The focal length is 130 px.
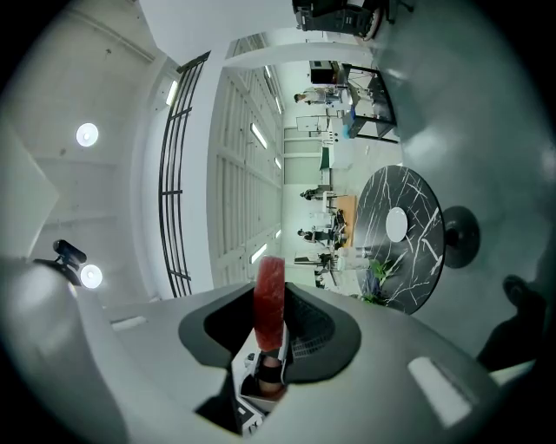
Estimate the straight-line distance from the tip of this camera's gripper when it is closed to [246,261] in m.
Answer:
3.604

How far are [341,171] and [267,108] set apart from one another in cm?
395.6

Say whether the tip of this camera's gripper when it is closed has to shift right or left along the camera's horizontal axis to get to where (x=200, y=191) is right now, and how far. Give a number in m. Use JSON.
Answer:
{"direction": "left", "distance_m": 0.996}

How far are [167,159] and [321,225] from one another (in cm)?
672.0

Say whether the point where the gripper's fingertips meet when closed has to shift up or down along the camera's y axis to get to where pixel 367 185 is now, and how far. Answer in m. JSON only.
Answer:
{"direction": "up", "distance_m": 0.282}

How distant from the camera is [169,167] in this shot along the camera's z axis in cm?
193.1

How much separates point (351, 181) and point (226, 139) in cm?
368.7

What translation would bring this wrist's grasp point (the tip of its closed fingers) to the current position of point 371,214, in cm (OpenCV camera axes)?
(62.5, -8.0, 62.7)

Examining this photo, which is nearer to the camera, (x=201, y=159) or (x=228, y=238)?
(x=201, y=159)

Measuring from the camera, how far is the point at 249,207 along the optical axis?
3638mm

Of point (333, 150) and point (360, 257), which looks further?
point (333, 150)

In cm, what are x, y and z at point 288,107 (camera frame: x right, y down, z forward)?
(78.8, -633.6, 609.7)

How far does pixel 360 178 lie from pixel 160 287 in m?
6.117

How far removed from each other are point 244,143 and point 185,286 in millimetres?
3543

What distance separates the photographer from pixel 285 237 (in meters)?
7.242

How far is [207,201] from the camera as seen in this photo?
1632 mm

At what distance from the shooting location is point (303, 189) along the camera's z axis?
22.422ft

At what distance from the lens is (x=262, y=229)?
15.860 ft

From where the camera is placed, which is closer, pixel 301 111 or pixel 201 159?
pixel 201 159

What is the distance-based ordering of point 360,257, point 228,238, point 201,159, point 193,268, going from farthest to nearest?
point 228,238 → point 193,268 → point 201,159 → point 360,257

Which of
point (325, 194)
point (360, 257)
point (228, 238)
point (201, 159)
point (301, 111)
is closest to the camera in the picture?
point (360, 257)

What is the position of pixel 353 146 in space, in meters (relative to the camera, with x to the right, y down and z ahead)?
(2.349, -2.193, 3.319)

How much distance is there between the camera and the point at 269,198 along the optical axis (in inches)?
218.41

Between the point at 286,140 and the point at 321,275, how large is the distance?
24.273ft

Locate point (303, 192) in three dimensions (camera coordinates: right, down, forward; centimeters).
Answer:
(148.1, -134.6, 663.9)

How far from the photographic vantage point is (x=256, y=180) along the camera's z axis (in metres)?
4.041

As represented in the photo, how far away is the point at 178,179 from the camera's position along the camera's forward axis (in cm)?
191.2
